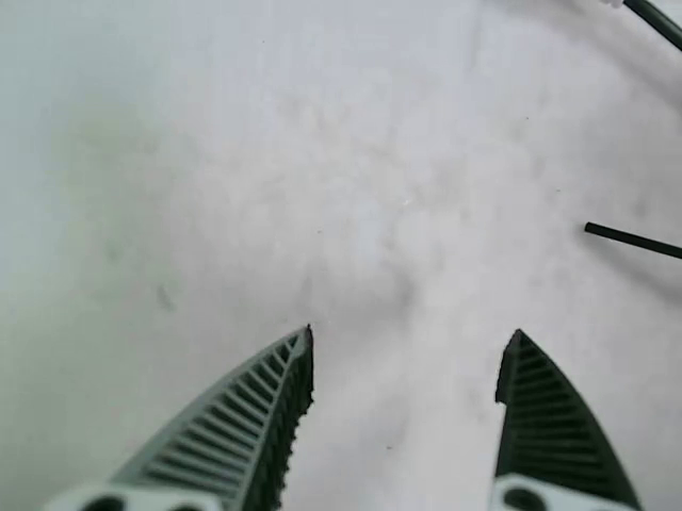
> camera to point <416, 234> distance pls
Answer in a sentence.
The camera is separated from point <416, 234> by 14.7 centimeters.
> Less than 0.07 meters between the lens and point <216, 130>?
No
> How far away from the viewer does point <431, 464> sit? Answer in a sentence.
The camera sees point <431, 464> at a depth of 14.5 centimeters.
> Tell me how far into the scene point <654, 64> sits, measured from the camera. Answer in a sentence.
The range from the camera to point <654, 64> is 14.1 centimeters.
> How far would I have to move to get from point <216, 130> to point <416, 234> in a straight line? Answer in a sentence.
Between point <216, 130> and point <416, 234>, the distance is 7.2 centimeters.
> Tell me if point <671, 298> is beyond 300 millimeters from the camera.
No
